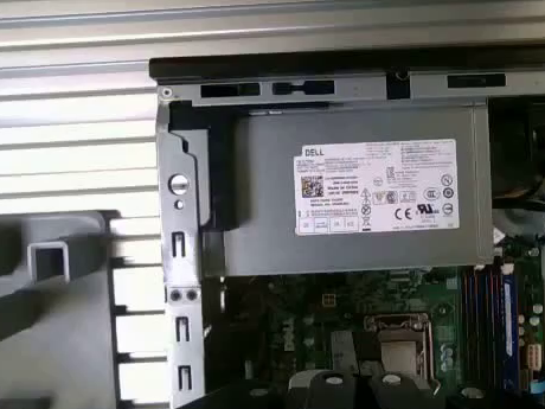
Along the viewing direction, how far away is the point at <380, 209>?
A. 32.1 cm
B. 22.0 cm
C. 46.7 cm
B
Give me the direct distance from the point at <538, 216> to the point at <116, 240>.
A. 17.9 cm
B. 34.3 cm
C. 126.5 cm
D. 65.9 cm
B
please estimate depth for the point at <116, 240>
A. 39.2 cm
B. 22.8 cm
A
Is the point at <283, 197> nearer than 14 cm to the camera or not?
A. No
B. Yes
A
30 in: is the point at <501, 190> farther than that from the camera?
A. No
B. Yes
A
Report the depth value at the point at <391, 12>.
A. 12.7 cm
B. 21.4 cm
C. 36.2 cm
C
